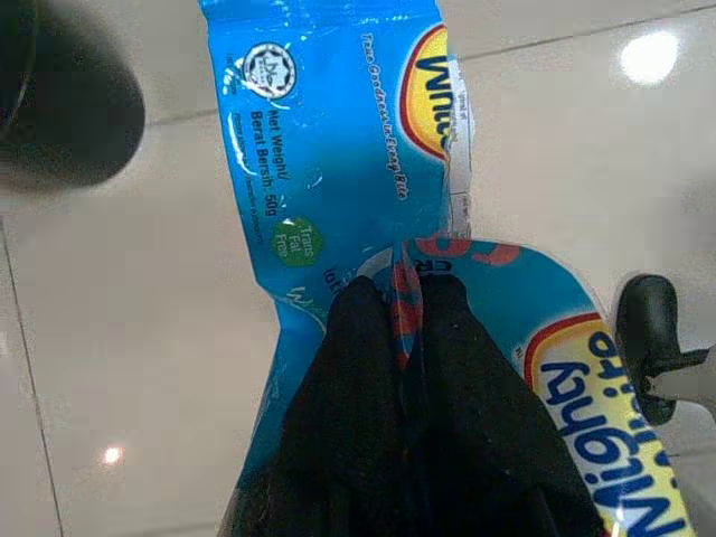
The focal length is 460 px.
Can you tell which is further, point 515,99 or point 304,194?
point 515,99

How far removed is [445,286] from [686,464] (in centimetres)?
66.3

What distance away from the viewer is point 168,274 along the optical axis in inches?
24.93

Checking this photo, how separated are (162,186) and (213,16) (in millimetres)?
570

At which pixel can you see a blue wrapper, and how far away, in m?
[335,144], 0.109 m

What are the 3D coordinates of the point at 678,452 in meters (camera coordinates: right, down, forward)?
(0.396, 0.228, 0.565)

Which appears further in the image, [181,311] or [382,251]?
[181,311]

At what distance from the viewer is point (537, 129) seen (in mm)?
574

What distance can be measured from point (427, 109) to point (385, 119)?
0.010 meters

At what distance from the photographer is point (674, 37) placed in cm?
55.6

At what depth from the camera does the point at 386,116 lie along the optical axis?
0.352ft

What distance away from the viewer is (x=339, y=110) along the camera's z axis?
4.26 inches

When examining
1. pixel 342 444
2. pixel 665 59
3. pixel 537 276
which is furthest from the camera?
pixel 665 59

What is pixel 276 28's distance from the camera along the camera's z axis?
10.5 cm

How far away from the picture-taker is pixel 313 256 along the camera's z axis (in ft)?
0.368

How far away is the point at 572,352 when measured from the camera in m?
0.087

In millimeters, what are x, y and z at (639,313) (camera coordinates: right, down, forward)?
(341, 55, 553)

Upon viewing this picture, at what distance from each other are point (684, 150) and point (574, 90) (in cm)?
15.3
